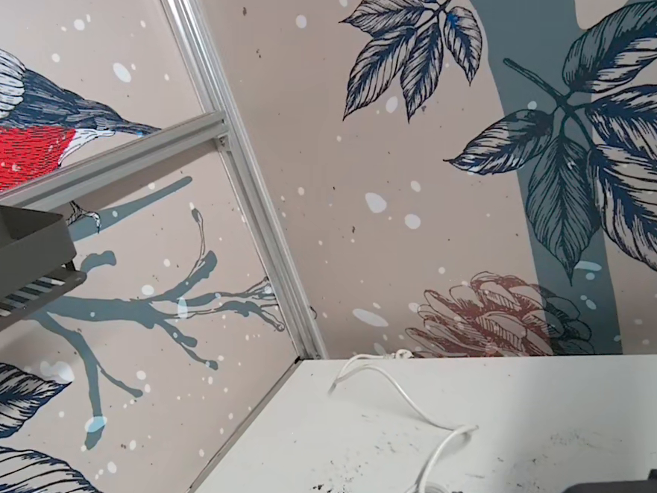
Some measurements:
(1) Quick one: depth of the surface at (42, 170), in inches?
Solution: 24.0 in.
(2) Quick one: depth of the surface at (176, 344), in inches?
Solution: 28.8 in.
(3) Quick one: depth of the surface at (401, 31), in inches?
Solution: 25.7 in.
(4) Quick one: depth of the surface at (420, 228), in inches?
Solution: 29.7 in.
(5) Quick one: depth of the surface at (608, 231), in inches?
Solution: 25.3 in.
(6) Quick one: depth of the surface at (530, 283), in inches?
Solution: 28.2 in.
